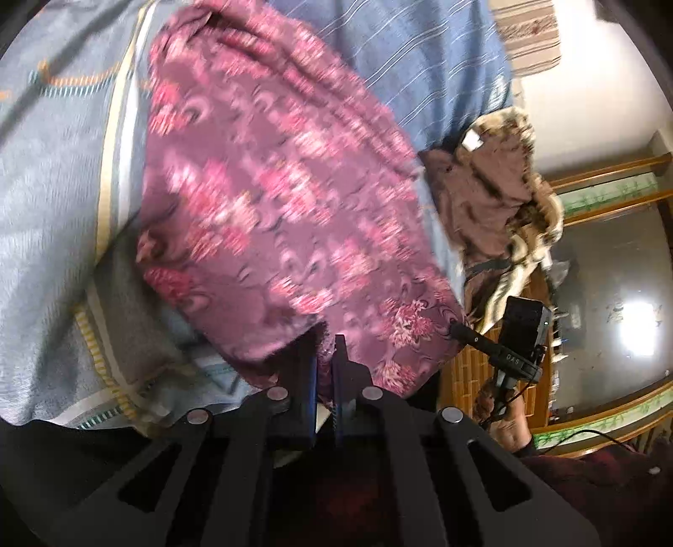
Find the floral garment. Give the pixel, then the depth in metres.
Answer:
[274, 202], 0.168 metres

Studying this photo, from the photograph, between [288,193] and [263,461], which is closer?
[263,461]

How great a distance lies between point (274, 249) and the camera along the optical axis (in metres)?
0.158

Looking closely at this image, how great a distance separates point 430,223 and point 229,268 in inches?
18.15

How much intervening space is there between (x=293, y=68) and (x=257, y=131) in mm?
134

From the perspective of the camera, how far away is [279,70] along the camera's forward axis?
20.6 cm

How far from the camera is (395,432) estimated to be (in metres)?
0.059

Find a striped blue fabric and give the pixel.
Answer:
(421, 55)

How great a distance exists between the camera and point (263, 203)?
160mm

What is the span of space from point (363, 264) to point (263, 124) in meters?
0.155

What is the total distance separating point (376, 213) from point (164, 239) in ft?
0.782

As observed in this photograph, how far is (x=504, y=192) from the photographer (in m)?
0.578

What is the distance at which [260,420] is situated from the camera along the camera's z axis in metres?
0.064

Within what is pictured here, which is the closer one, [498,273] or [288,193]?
[288,193]

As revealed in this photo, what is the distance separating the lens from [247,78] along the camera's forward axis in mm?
172

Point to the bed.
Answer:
(51, 202)

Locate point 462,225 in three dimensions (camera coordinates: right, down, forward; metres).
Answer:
(0.361, -0.129, 0.596)

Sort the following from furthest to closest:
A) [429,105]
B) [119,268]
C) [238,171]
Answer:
[429,105] > [238,171] > [119,268]

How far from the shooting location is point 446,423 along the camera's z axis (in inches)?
2.39

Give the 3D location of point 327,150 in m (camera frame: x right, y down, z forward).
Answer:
(0.003, -0.125, 0.238)
